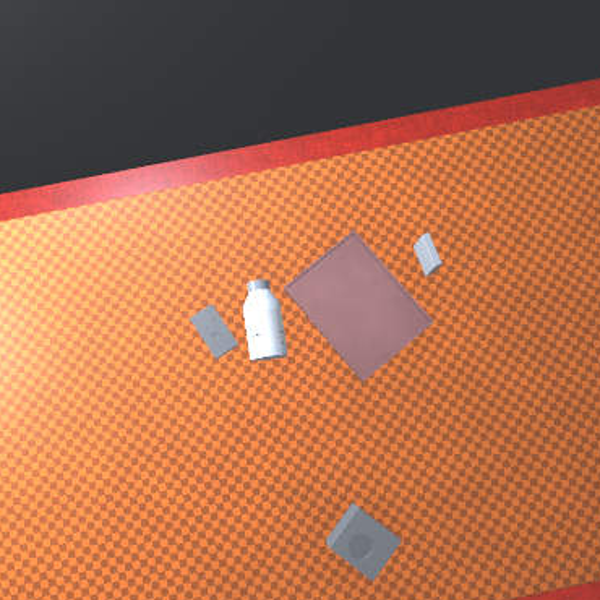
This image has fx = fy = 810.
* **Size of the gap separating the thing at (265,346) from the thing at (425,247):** 0.20 metres
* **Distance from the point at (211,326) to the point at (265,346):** 0.09 metres
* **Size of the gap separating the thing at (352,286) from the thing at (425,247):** 0.04 metres
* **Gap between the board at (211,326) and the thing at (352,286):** 0.09 metres
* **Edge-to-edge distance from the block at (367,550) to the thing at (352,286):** 0.16 metres
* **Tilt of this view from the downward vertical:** 10°
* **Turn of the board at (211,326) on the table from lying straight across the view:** 56°
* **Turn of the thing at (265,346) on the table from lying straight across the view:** 81°
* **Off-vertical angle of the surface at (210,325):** 89°
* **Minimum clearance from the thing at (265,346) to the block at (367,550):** 0.21 metres
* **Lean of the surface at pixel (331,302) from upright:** 90°
